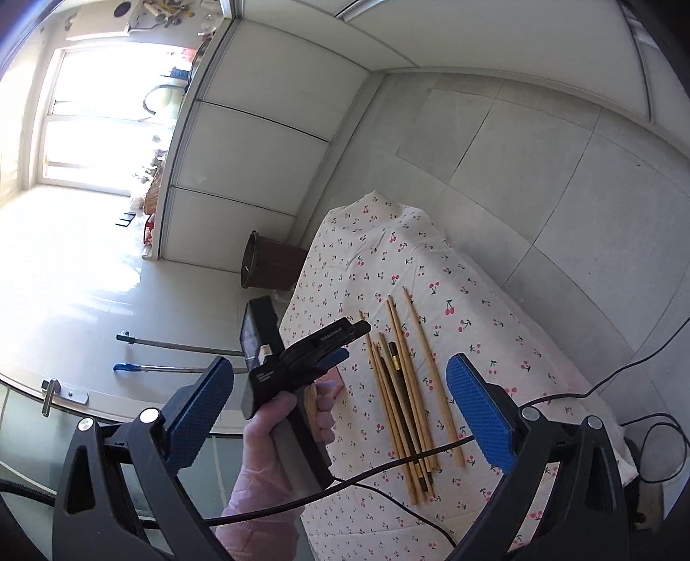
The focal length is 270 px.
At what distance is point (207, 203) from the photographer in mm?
1075

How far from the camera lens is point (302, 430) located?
219 mm

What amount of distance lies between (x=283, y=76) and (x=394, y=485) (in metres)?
1.284

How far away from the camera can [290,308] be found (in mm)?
664

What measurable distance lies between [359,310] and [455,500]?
31.7 centimetres

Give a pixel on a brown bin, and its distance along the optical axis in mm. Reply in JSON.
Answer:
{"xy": [268, 268], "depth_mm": 1087}

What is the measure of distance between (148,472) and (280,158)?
3.979ft

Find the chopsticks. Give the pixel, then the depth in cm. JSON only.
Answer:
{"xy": [409, 380], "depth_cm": 30.6}

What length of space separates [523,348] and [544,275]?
28.5cm

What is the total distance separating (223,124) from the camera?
0.877 m

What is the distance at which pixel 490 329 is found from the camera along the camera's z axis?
0.234 meters

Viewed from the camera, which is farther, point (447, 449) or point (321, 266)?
point (321, 266)

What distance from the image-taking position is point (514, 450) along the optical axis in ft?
0.180

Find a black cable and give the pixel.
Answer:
(388, 466)

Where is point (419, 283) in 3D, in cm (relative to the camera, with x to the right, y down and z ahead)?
(10.0, -0.2, 32.7)

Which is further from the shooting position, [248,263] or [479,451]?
[248,263]

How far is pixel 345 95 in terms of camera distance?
3.135 feet

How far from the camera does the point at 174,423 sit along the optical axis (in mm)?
62

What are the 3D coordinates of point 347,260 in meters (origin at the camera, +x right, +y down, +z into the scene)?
(0.013, -0.044, 0.469)

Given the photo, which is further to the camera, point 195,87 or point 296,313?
point 195,87
